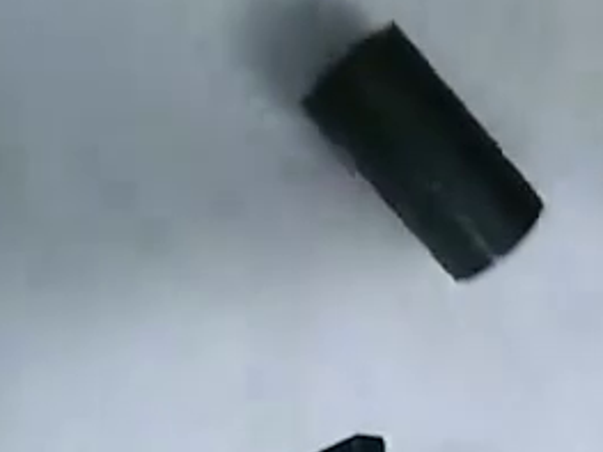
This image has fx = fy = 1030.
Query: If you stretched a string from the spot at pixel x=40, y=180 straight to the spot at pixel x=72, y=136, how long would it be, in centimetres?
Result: 0.7 centimetres
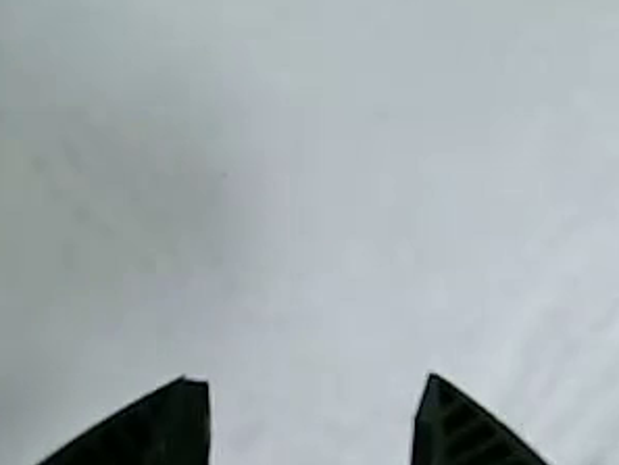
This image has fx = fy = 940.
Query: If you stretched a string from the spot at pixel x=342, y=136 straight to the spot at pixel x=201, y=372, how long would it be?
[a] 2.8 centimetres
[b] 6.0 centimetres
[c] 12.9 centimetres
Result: b
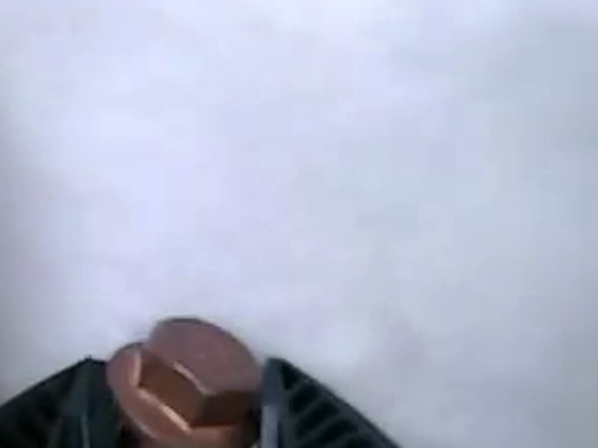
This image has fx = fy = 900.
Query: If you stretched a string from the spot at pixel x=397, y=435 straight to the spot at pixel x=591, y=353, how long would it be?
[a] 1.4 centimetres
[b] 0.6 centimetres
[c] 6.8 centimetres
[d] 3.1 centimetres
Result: d
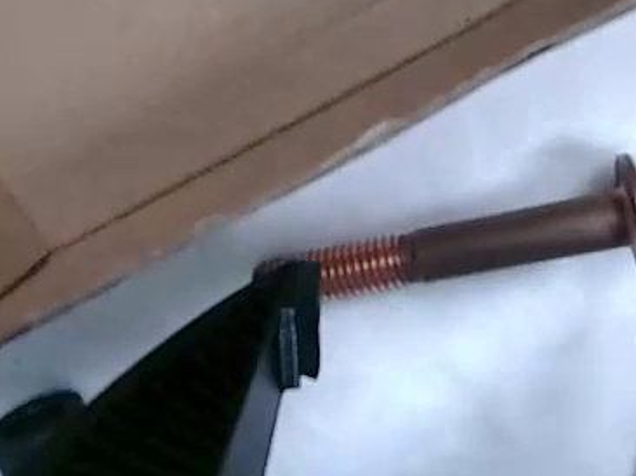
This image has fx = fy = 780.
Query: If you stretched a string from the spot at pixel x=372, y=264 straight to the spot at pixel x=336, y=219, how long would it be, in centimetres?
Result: 1.6 centimetres
